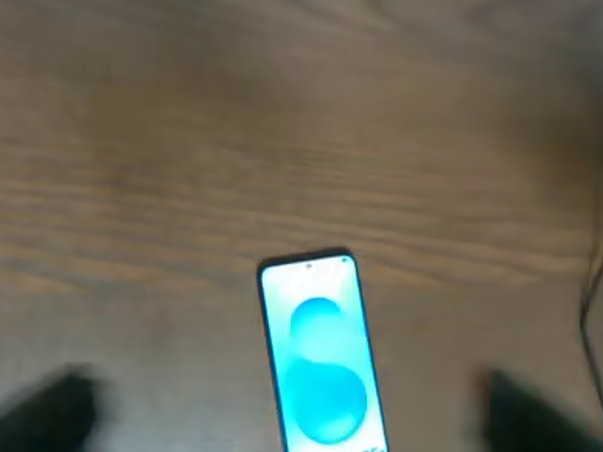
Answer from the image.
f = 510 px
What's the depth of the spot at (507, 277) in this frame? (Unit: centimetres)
43.0 centimetres
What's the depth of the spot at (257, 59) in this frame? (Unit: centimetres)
38.5 centimetres
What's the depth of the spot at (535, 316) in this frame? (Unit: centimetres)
43.3 centimetres
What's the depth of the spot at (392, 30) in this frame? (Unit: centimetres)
43.2 centimetres
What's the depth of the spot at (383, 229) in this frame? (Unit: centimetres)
39.7 centimetres
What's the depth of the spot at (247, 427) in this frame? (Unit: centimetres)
34.0 centimetres
